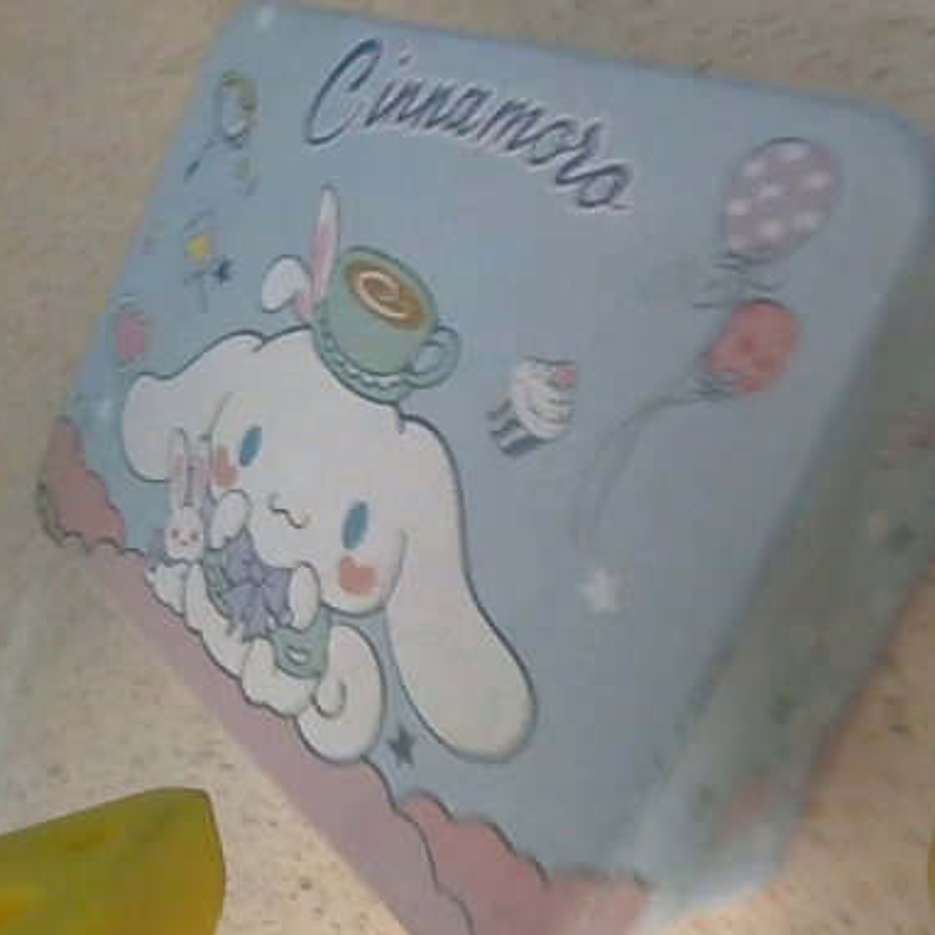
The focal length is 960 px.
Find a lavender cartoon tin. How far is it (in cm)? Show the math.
Location: (537, 402)
Opposite edges: (318, 824), (681, 75)
Size in the image = √((681 - 318)² + (824 - 75)²) = 832 px
Actual size ≈ 12.6 cm
Distance from the camera = focal length × actual size / size in the image = 960 × 12.6 / 832 = 14.5 cm
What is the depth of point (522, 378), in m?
0.142
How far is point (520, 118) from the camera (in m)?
0.152
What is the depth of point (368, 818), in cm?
14.6
